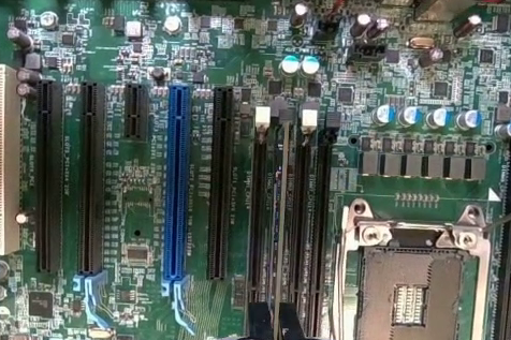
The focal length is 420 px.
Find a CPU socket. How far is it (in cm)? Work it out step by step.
Pixel: (411, 294)
Endpoints: (361, 284), (486, 291)
Span in pixels = √((486 - 361)² + (291 - 284)²) = 125 px
Physical span ≈ 6.3 cm
Distance from the camera = focal length · physical span / span in pixels = 420 · 6.3 / 125 = 21.2 cm
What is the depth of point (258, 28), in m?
0.199
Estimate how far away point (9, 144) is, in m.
0.191
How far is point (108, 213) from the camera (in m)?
0.206
